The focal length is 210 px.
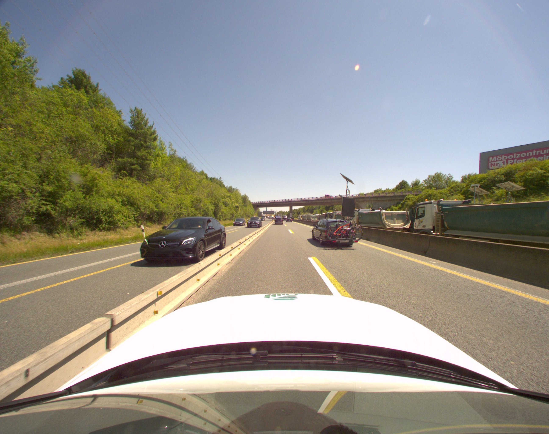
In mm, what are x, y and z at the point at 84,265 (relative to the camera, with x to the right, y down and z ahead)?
(-6268, 1596, 6646)

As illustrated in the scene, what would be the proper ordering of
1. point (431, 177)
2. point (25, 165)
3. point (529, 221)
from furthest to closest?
1. point (431, 177)
2. point (25, 165)
3. point (529, 221)

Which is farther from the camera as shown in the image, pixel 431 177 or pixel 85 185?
pixel 431 177

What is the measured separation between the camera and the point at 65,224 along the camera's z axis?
12.8m

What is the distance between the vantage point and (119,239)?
12679mm

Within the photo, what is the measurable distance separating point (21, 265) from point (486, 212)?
59.2 ft

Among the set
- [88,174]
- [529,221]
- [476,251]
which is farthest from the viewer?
[88,174]

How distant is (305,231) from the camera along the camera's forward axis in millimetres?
21024

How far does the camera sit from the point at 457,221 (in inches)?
425

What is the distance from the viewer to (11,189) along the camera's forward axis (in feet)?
29.7

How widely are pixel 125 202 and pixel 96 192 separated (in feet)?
12.9

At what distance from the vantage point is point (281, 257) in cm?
789

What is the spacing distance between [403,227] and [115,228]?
77.4 ft

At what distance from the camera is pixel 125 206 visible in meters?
17.9

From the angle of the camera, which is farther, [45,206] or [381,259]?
[45,206]

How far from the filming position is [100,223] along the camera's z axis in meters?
14.9

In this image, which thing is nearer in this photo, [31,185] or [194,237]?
[194,237]

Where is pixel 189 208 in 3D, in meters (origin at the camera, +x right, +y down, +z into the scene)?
(-11.89, -1.00, 27.36)

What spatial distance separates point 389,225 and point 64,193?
23.5 meters

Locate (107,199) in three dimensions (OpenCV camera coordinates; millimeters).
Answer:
(-13054, -1201, 15711)

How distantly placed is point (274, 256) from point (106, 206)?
39.8ft

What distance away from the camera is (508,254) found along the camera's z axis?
17.7ft

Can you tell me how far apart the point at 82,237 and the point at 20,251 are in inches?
200
